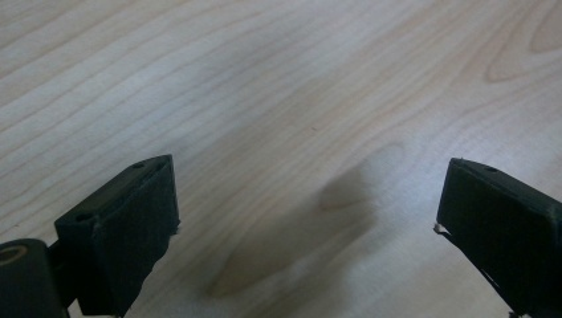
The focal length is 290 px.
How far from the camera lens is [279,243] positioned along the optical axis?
4.70 inches

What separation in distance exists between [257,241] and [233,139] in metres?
0.044

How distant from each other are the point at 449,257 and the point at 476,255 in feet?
0.167

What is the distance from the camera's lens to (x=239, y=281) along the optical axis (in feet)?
0.383

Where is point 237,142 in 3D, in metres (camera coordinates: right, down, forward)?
(-0.019, -0.007, 0.124)

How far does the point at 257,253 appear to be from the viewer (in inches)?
4.66

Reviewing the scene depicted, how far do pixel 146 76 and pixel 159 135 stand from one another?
0.089ft

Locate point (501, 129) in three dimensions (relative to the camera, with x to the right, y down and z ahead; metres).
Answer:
(0.102, -0.014, 0.131)

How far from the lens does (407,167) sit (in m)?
0.127

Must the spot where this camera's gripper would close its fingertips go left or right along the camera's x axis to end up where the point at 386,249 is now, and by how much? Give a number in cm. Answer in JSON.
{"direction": "right", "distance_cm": 3.5}

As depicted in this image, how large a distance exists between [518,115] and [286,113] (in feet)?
0.355

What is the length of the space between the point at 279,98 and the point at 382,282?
0.296ft

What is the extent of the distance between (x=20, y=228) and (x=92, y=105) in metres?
0.056

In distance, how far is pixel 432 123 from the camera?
5.11 inches

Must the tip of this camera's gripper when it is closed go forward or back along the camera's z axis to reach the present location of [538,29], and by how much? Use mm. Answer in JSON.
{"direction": "forward", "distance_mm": 24}

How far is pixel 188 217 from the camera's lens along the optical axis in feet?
0.389

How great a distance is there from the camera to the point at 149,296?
114mm

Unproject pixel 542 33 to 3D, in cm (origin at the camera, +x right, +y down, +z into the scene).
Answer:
(12.5, -6.0, 13.7)

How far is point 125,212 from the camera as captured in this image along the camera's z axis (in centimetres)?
6.6

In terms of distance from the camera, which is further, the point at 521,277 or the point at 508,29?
the point at 508,29

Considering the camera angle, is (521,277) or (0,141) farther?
(0,141)

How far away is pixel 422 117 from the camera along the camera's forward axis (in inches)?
5.11

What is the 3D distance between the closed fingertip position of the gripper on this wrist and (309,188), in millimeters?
11

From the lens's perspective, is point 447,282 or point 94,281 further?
point 447,282

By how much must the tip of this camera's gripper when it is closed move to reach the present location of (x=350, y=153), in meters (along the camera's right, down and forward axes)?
(0.021, -0.010, 0.013)
